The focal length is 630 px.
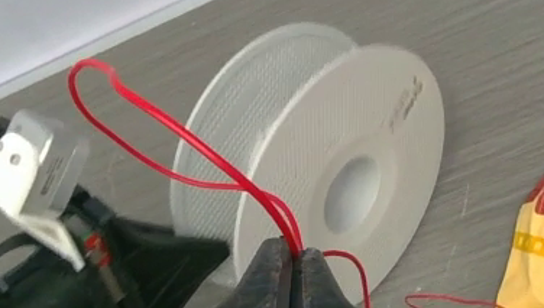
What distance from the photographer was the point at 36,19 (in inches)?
28.33

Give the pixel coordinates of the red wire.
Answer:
[170, 138]

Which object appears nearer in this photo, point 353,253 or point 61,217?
point 61,217

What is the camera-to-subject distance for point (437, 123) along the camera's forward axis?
46.0cm

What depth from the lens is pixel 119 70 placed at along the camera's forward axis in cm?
70.4

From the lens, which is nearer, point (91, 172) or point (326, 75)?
point (326, 75)

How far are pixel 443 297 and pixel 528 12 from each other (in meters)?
0.262

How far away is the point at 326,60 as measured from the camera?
398 millimetres

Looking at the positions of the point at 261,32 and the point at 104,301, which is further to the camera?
the point at 261,32

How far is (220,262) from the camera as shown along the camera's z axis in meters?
0.420

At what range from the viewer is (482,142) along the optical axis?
1.666 feet

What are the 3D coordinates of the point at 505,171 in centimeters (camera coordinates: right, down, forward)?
(18.7, 1.4, 49.1)

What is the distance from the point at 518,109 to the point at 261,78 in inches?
9.68

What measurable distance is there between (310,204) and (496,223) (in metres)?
0.177

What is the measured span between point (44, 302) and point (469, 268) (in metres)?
0.306

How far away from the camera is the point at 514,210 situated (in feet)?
1.558

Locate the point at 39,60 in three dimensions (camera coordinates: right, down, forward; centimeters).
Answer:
(-27.6, -11.2, 76.9)

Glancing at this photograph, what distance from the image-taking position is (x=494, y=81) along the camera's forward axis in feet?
1.726
